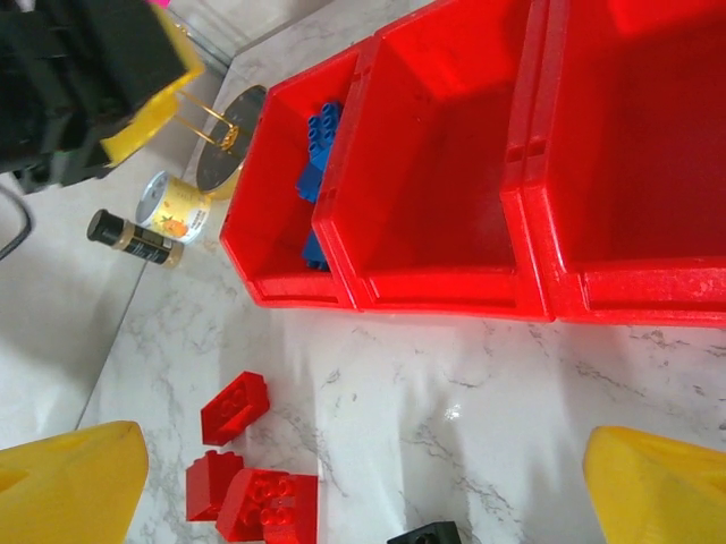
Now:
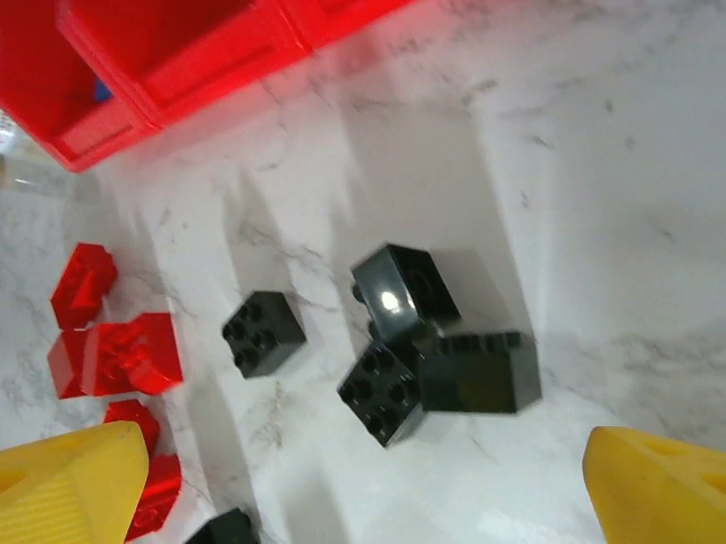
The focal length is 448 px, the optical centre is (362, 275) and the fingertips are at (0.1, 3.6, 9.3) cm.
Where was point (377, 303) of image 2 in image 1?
out of view
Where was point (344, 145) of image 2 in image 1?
[558, 401]
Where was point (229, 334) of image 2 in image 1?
out of view
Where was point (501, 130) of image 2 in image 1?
out of view
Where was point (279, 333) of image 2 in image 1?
out of view
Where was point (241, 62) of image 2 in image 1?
[476, 301]
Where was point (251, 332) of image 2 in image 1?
out of view
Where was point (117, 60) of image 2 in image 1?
[352, 260]
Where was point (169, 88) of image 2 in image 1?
[388, 291]
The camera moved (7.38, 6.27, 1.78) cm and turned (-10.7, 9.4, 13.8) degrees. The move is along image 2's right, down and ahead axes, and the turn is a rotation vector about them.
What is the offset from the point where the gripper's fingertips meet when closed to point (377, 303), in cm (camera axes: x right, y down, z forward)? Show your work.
Match in image 1: out of view, so can't triangulate
Depth by eye ≈ 16.0 cm
Right of the camera = (x − centre x) × depth / focal length = (377 − 362) × 16.0 / 448 = 0.5 cm
Down from the camera = (y − centre y) × depth / focal length = (303 − 275) × 16.0 / 448 = 1.0 cm
From the fingertips = (right, down, depth) − fingertips = (0.5, 1.0, 16.0) − (0.1, 3.6, 9.3) = (0.4, -2.6, 6.7) cm
Between the fingers? no
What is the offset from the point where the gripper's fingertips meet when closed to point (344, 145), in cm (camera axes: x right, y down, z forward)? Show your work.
Match in image 1: (558, 401)
Lens distortion: small
Corrected for the turn = (558, 401) rotated by (10.7, -9.4, -13.8) degrees = (485, 273)
Parallax in x = 485 − 344 = 141 px
Pixels from centre = 485 − 362 = 123 px
Depth = (focal length × move right − pixels from centre × move ahead) / parallax = (448 × 7.38 − 123 × 1.78) / 141 = (3306.24 − 218.94) / 141 = 3087.3 / 141 = 21.9 cm
Right of the camera = (x − centre x) × depth / focal length = (344 − 362) × 21.9 / 448 = -0.9 cm
Down from the camera = (y − centre y) × depth / focal length = (145 − 275) × 21.9 / 448 = -6.4 cm
From the fingertips = (right, down, depth) − fingertips = (-0.9, -6.4, 21.9) − (0.1, 3.6, 9.3) = (-1.0, -10.0, 12.6) cm
Between the fingers? no
